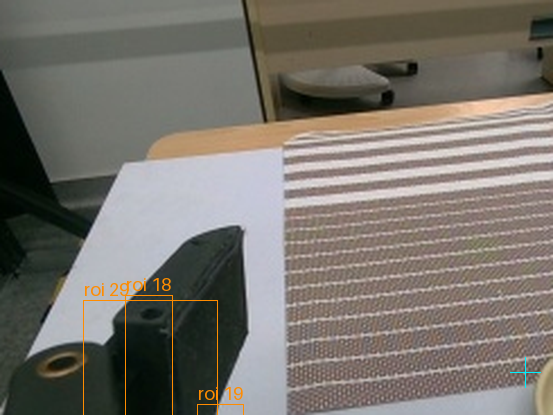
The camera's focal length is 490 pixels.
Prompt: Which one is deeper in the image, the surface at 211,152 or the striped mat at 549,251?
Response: The surface at 211,152

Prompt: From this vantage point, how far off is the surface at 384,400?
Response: About 0.197 meters

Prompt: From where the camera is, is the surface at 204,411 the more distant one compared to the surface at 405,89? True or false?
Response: False

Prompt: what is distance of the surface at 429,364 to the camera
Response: About 0.208 meters

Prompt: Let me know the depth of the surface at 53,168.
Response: About 1.571 meters

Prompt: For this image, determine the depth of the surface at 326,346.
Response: About 0.227 meters

